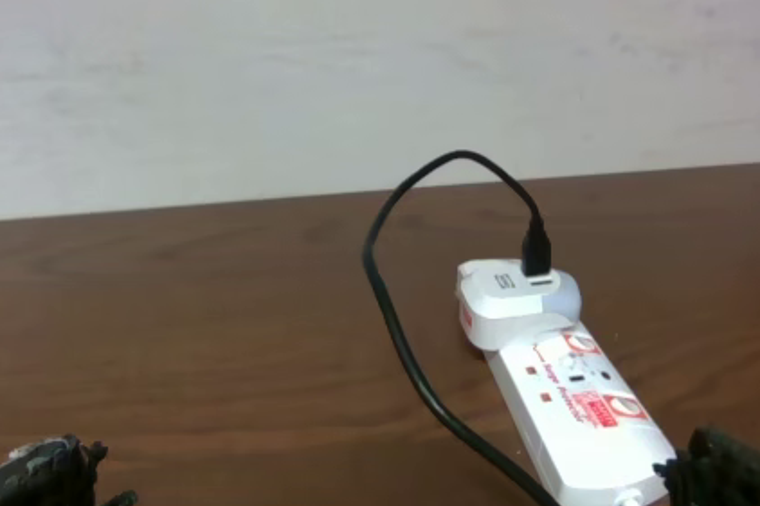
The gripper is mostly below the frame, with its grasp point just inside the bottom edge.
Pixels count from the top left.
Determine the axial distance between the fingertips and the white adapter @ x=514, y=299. 23.1 centimetres ahead.
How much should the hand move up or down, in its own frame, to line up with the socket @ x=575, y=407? It's 11.1 centimetres down.
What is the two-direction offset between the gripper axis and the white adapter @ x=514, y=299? Shift 8.0 centimetres right and 8.1 centimetres down.
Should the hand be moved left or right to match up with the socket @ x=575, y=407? Right for the socket @ x=575, y=407.
